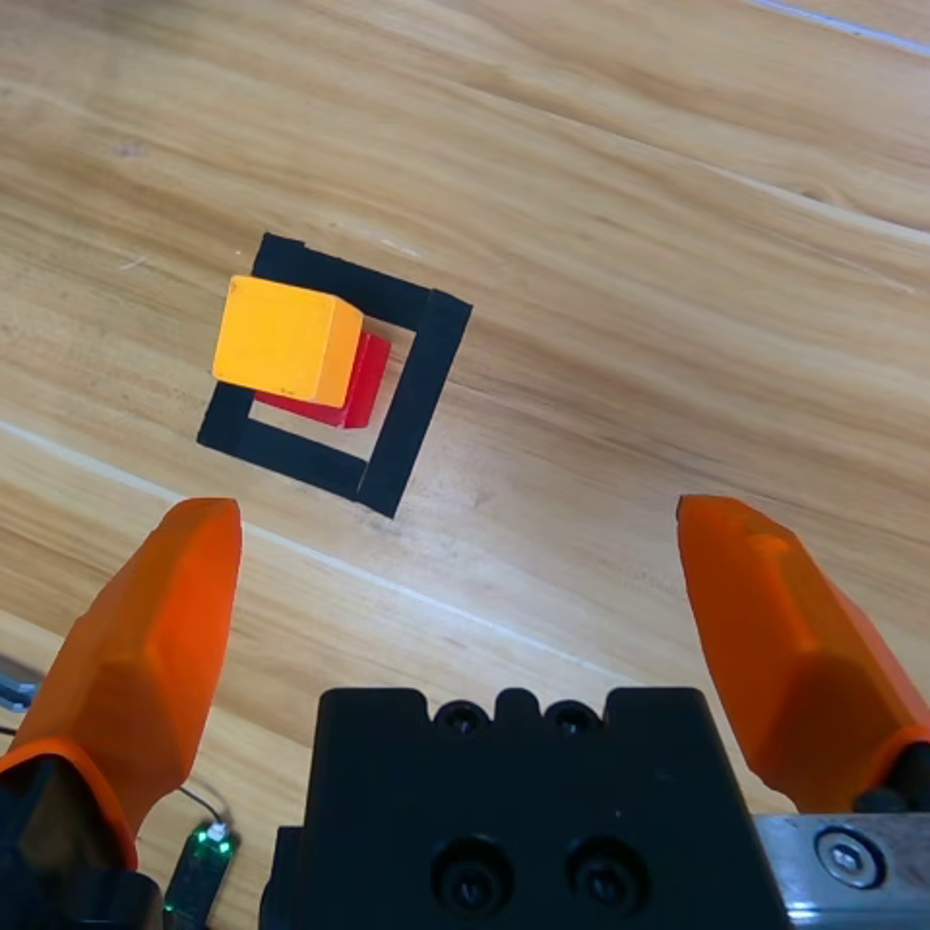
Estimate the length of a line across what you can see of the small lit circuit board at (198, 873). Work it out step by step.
Actual size ≈ 2.4 cm
Edge pixels: (177, 865), (222, 882)
Size in the image = √((222 - 177)² + (882 - 865)²) = 48 px
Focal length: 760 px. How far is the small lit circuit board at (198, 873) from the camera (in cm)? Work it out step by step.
Distance = focal length · actual size / size in the image = 760 · 2.4 / 48 = 38.0 cm
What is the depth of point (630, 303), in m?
0.33
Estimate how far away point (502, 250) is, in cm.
33.2
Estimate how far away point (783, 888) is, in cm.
6.9
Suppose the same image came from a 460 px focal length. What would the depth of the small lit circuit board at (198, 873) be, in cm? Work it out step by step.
Distance = focal length · actual size / size in the image = 460 · 2.4 / 48 = 23.0 cm
